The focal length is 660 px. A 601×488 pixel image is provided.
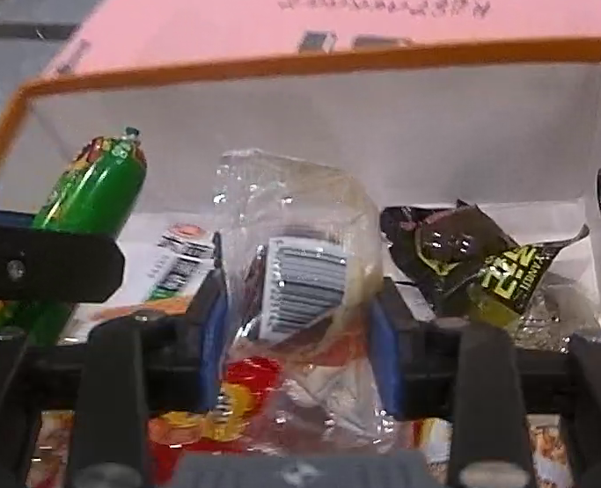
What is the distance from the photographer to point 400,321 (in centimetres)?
11.1

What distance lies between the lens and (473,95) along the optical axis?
28.3 cm

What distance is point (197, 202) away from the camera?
0.378 metres

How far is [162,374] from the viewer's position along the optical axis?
95 mm

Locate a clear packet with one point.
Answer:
[302, 245]

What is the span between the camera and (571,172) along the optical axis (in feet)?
1.032

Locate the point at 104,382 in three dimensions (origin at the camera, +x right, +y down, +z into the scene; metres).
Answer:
(-0.024, 0.018, 0.079)

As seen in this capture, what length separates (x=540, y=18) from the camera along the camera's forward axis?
1.404 feet

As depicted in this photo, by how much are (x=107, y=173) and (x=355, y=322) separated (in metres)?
0.092

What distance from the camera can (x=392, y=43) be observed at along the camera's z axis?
44.4cm

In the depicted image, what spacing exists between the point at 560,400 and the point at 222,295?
6.5 centimetres

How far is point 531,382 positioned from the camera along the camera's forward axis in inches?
3.53

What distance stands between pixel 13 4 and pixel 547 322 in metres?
1.538

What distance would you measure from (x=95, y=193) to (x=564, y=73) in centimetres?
20.2

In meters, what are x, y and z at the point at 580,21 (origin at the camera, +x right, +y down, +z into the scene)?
(0.200, -0.152, 0.418)

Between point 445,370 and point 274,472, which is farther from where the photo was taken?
point 445,370

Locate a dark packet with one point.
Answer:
(490, 257)

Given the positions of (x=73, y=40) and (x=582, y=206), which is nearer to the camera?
(x=582, y=206)

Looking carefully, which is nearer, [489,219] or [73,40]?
[489,219]
